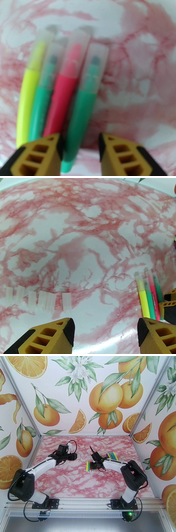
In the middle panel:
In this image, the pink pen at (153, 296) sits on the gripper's right.
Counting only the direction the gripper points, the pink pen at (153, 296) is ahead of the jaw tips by 4.8 in.
